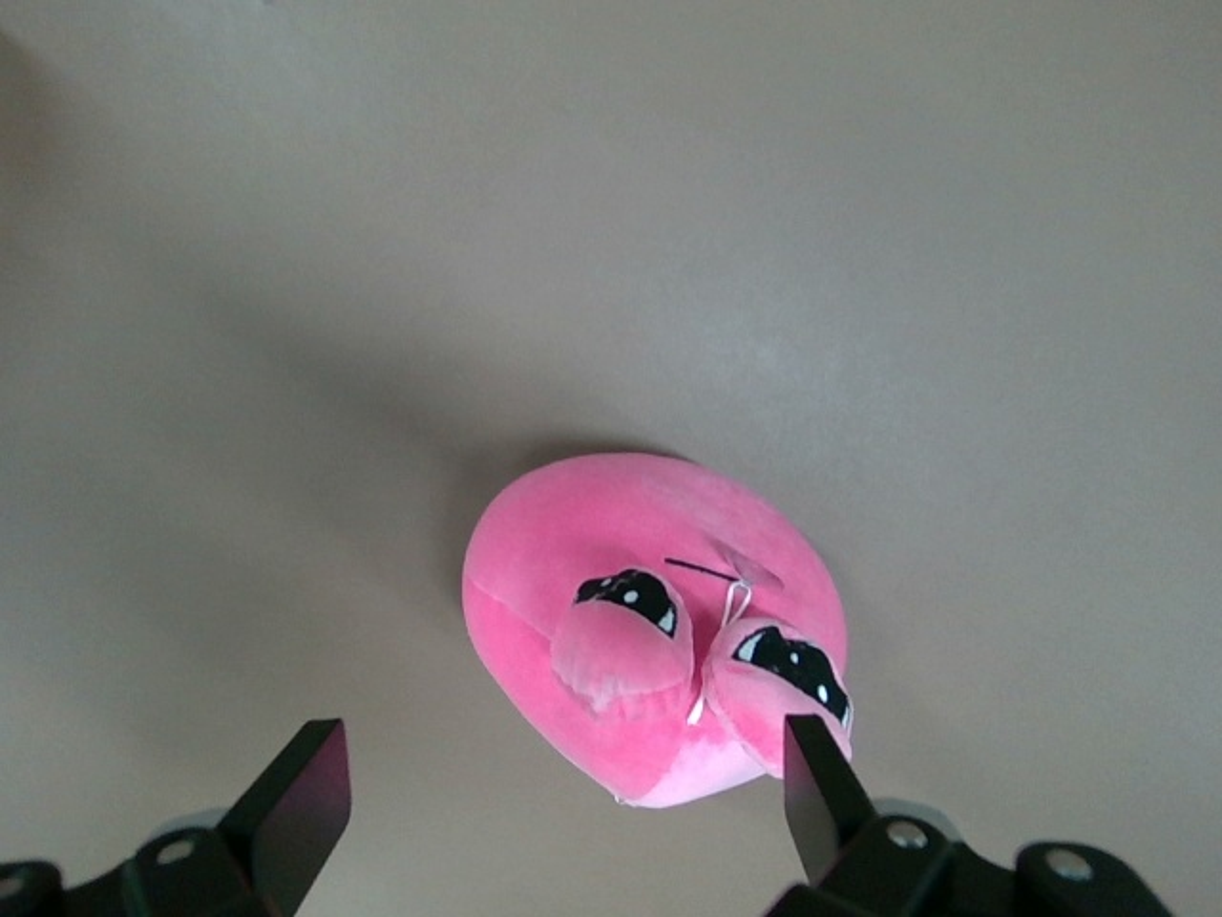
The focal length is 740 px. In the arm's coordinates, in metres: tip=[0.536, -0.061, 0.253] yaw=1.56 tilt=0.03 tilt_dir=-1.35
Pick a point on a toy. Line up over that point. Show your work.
Toy: pixel (640, 621)
Where the gripper would land: (588, 613)
Gap right in the image ≈ 0.017 m
Gap up in the image ≈ -0.003 m
Image right, in the arm's axes = (cos(yaw), sin(yaw)) = (cos(1.56), sin(1.56)) = (0.011, 1.000)
Image up, in the arm's axes = (-sin(yaw), cos(yaw)) = (-1.000, 0.011)
Move = gap right × image right + gap up × image up = 0.017 × (0.011, 1.000) + (-0.003) × (-1.000, 0.011) = (0.003, 0.017) m
Goal = tip + move = (0.536, -0.061) + (0.003, 0.017) = (0.539, -0.044) m
Distance to move = √(0.003² + 0.017²) = 0.017 m
Already lined up (within 0.02 m)? 0.017 < 0.02, so yes
